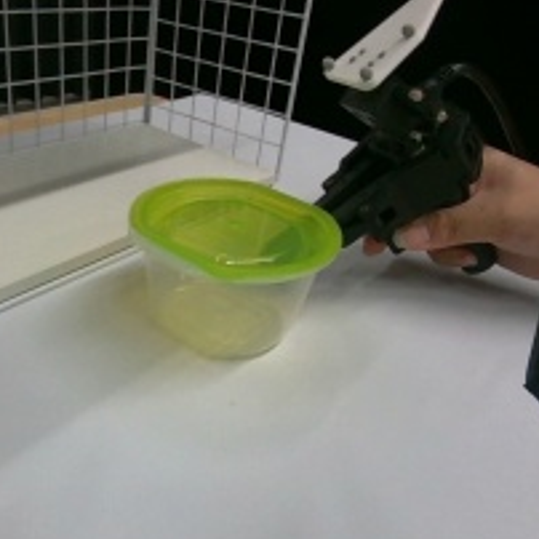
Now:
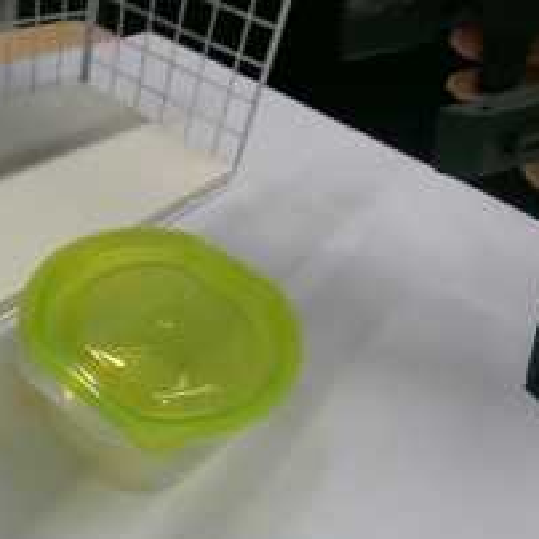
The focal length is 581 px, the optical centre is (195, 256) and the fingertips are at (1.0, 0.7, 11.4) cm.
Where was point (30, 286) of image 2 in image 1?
[132, 212]
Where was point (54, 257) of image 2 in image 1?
[143, 195]
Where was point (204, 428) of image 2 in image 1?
[267, 271]
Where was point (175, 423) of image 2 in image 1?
[244, 267]
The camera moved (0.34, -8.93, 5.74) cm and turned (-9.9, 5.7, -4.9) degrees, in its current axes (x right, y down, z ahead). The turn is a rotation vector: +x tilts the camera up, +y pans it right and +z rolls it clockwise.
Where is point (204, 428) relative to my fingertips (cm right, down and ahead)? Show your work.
In image 1: (267, 271)
Lens distortion: small
Corrected for the turn = (267, 271) rotated by (9.9, -5.7, 4.9) degrees = (212, 174)
Disparity in y = 174 - 428 = -254 px
Pixels from centre = 174 - 256 = -82 px
Depth = (focal length * move down - pixels from centre * move ahead) / disparity = (581 * (-8.93) - (-82) * 5.74) / (-254) = (-5188.33 - (-470.68)) / (-254) = -4717.65 / (-254) = 18.6 cm
Right of the camera = (x - centre x) * depth / focal length = (204 - 195) * 18.6 / 581 = 0.3 cm
Down from the camera = (y - centre y) * depth / focal length = (428 - 256) * 18.6 / 581 = 5.5 cm
From the fingertips = (right, down, depth) - fingertips = (0.3, 5.5, 18.6) - (1.0, 0.7, 11.4) = (-0.7, 4.8, 7.2) cm
Would the fingertips close on that exact spot? no
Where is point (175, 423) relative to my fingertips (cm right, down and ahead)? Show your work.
In image 1: (244, 267)
Lens distortion: small
Corrected for the turn = (244, 267) rotated by (9.9, -5.7, 4.9) degrees = (189, 168)
Disparity in y = 168 - 423 = -255 px
Pixels from centre = 168 - 256 = -88 px
Depth = (focal length * move down - pixels from centre * move ahead) / disparity = (581 * (-8.93) - (-88) * 5.74) / (-255) = (-5188.33 - (-505.12)) / (-255) = -4683.21 / (-255) = 18.4 cm
Right of the camera = (x - centre x) * depth / focal length = (175 - 195) * 18.4 / 581 = -0.6 cm
Down from the camera = (y - centre y) * depth / focal length = (423 - 256) * 18.4 / 581 = 5.3 cm
From the fingertips = (right, down, depth) - fingertips = (-0.6, 5.3, 18.4) - (1.0, 0.7, 11.4) = (-1.6, 4.6, 7.0) cm
Would the fingertips close on that exact spot? no
